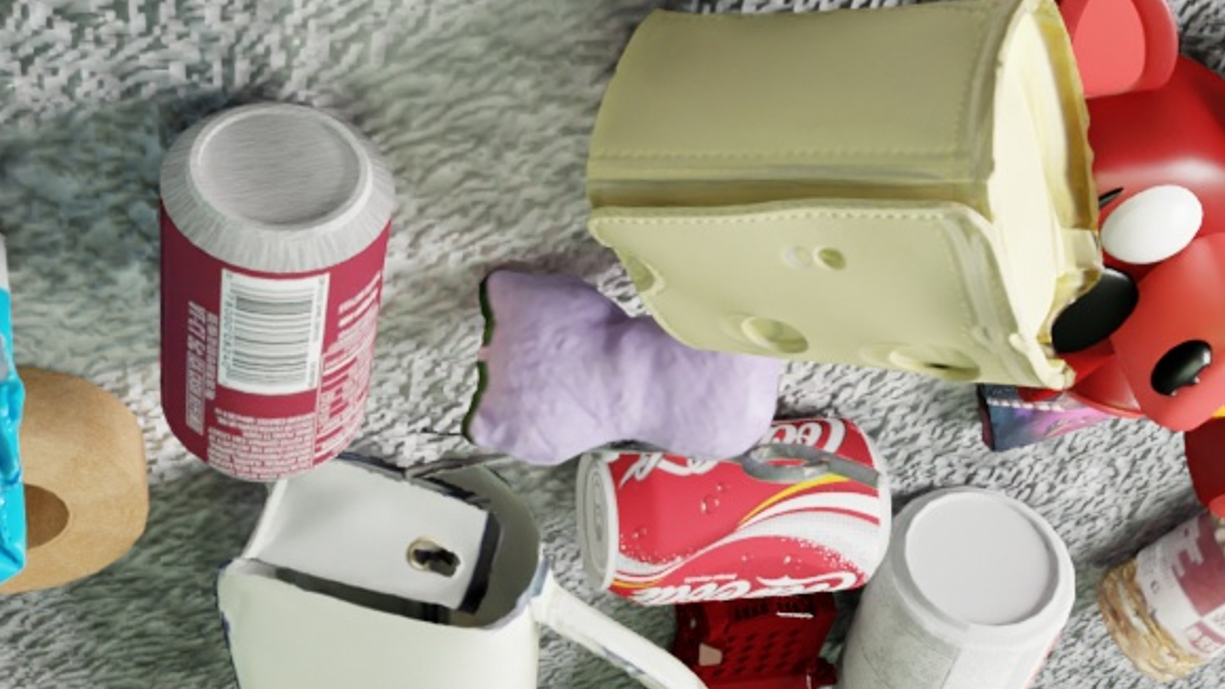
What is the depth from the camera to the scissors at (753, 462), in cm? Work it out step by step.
Edge pixels: (395, 464), (879, 474)
True span across the view ≈ 16.0 cm
Apparent span = √((879 − 395)² + (474 − 464)²) = 484 px
Focal length ≈ 1940 px
Depth = focal length × true span ÷ apparent span = 1940 × 16.0 ÷ 484 = 64.1 cm
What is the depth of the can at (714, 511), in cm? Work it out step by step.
Edge pixels: (578, 523), (890, 499)
True span across the view ≈ 11.5 cm
Apparent span = √((890 − 578)² + (523 − 499)²) = 313 px
Depth = focal length × true span ÷ apparent span = 1940 × 11.5 ÷ 313 = 71.3 cm
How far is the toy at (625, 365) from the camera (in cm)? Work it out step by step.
Edge pixels: (480, 357), (778, 393)
True span across the view ≈ 9.6 cm
Apparent span = √((778 − 480)² + (393 − 357)²) = 300 px
Depth = focal length × true span ÷ apparent span = 1940 × 9.6 ÷ 300 = 62.1 cm
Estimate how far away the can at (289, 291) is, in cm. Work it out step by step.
Edge pixels: (270, 103), (270, 481)
True span across the view ≈ 11.0 cm
Apparent span = 481 − 103 = 378 px
Depth = focal length × true span ÷ apparent span = 1940 × 11.0 ÷ 378 = 56.5 cm
